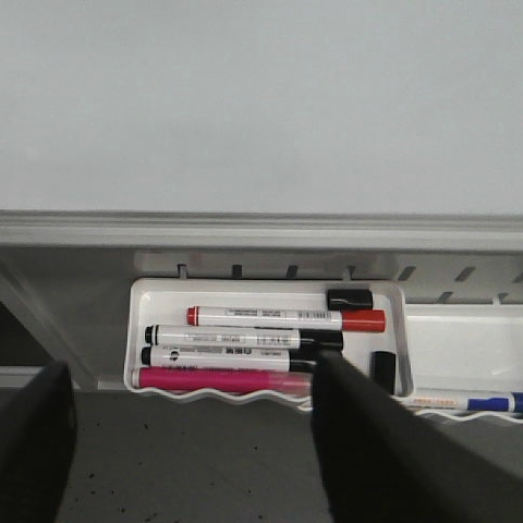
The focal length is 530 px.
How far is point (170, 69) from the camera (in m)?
0.227
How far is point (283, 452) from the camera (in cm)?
99.0
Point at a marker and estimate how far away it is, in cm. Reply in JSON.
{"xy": [239, 316], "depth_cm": 39.1}
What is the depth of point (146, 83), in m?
0.231
